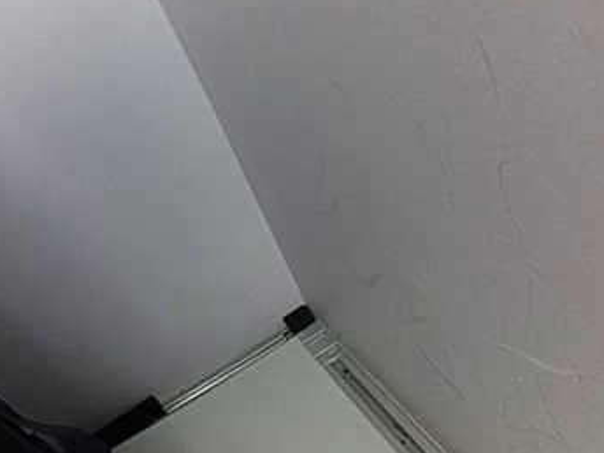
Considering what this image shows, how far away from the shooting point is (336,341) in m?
0.604

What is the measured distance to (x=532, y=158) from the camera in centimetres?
17.9

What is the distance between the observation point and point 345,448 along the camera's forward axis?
18.90 inches

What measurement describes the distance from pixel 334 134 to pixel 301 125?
0.151 ft

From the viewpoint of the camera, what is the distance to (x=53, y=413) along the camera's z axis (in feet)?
1.938

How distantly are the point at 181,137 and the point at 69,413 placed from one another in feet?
1.048

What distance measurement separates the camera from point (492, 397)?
12.04 inches

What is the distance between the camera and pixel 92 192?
53.9 cm

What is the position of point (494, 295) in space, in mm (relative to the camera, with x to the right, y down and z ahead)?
(83, 30, 251)

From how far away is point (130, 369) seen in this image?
2.007 ft

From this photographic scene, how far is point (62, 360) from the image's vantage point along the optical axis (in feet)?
1.895

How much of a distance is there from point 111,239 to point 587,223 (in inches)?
18.67

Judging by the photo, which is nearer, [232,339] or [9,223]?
[9,223]

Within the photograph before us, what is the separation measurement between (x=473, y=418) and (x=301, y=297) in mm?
334

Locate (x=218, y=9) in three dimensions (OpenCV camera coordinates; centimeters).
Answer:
(-5.3, -14.2, 37.7)

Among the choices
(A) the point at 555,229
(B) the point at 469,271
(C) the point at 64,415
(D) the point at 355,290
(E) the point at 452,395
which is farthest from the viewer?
(C) the point at 64,415

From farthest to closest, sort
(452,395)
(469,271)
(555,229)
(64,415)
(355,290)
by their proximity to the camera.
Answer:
1. (64,415)
2. (355,290)
3. (452,395)
4. (469,271)
5. (555,229)

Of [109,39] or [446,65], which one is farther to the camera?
[109,39]

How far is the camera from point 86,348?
1.917ft

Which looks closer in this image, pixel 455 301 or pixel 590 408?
pixel 590 408

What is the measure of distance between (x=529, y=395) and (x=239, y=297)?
0.411m

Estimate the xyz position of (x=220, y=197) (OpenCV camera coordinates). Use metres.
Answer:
(-0.080, -0.029, 0.593)

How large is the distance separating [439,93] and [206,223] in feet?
1.364
